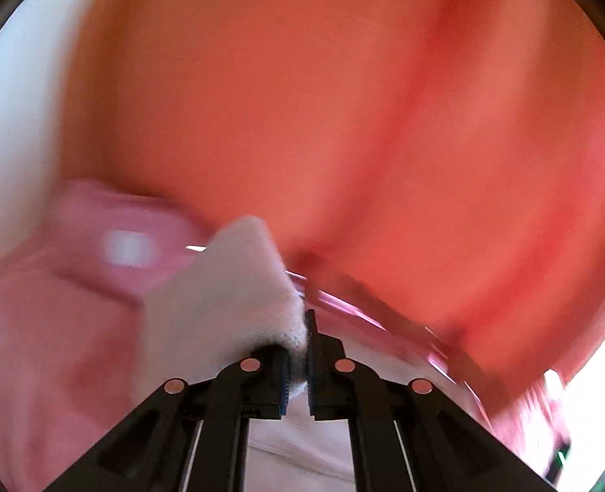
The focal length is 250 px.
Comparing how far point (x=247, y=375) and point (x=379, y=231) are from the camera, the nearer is point (x=247, y=375).
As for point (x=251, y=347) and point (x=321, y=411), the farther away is point (x=251, y=347).
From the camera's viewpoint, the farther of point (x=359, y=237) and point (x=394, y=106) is point (x=359, y=237).
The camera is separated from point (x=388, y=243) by 36.3 cm.
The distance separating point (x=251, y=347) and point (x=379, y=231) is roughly 30.6 cm.
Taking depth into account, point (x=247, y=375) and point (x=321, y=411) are 2.4 cm apart.
